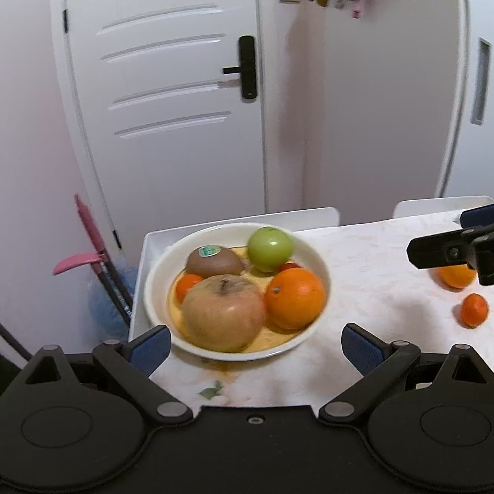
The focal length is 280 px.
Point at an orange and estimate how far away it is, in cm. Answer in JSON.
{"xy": [295, 298], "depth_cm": 24.5}
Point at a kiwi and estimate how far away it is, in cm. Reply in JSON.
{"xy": [214, 260], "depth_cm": 30.3}
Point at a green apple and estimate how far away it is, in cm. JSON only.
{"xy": [270, 249], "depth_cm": 30.6}
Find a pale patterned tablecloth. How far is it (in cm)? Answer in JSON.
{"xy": [382, 289], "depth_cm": 31.5}
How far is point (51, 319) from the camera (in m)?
0.703
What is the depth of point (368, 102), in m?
0.655
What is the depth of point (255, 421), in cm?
5.9
